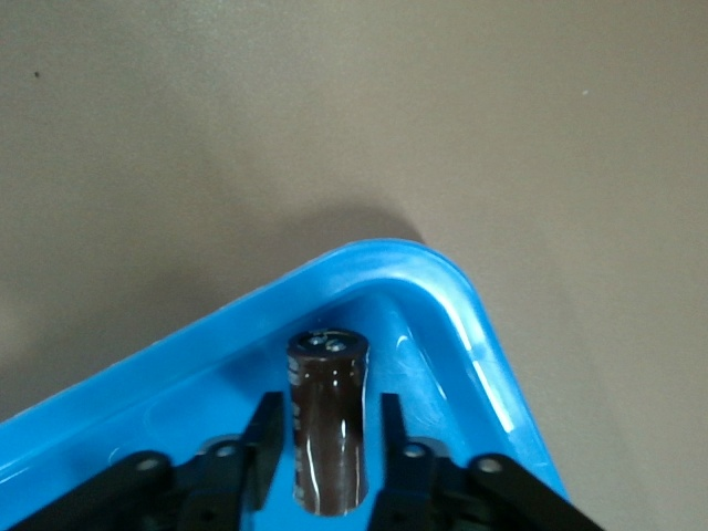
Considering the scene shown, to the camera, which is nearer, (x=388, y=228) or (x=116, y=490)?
(x=116, y=490)

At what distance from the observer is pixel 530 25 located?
0.507ft

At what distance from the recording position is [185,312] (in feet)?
0.530

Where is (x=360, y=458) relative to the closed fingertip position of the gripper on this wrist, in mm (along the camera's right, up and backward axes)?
(11, 2, 27)

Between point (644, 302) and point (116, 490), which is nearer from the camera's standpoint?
point (116, 490)

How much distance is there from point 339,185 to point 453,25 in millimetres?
69

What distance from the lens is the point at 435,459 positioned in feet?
0.379

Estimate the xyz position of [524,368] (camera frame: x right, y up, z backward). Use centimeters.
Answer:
(7.2, -4.2, -18.3)

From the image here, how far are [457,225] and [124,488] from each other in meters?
0.134

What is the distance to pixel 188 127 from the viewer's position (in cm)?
14.9

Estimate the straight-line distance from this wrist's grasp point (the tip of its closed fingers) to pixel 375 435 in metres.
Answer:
0.022

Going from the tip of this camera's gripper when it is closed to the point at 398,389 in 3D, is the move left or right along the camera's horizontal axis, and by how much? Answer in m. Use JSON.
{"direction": "right", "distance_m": 0.027}

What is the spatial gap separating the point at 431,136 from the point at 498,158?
1.08 inches

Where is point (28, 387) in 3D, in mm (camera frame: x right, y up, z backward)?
(-124, -44, -161)

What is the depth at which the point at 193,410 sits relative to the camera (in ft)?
0.546

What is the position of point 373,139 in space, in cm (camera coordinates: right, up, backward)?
(0.6, 4.8, -15.7)

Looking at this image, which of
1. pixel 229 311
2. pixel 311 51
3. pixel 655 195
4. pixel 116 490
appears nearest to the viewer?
pixel 116 490

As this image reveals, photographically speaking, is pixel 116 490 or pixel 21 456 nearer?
pixel 116 490

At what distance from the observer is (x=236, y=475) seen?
4.08 inches

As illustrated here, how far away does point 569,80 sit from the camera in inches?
6.30

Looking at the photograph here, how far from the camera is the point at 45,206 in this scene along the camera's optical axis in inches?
5.85

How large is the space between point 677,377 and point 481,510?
0.145m

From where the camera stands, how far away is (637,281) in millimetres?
180

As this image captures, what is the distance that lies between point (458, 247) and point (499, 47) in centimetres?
7.4

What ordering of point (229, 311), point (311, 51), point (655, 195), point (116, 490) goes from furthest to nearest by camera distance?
point (655, 195)
point (311, 51)
point (229, 311)
point (116, 490)

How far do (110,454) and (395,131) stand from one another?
165 mm

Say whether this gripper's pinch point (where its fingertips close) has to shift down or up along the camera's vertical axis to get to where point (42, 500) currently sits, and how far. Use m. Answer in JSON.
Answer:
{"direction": "down", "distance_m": 0.028}
